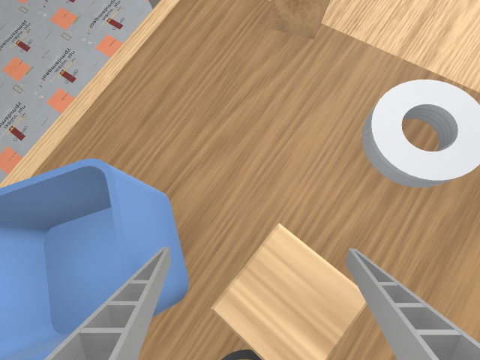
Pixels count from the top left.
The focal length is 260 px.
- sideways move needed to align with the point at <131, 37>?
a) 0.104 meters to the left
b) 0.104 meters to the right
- a) 0.104 meters to the left
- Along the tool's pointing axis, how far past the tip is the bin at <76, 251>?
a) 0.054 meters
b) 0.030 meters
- a) 0.054 meters
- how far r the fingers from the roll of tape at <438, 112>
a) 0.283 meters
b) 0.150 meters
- b) 0.150 meters
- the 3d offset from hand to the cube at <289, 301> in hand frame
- 0.013 meters to the right, 0.016 meters down, 0.012 meters back
